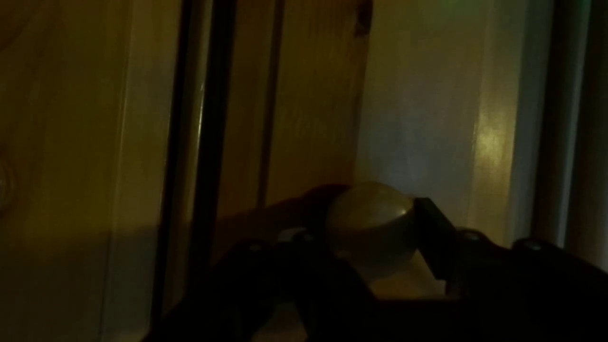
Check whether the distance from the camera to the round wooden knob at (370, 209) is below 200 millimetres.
yes

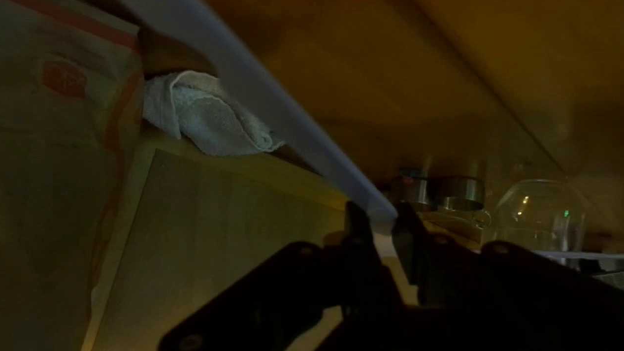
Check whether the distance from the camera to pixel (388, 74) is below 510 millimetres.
yes

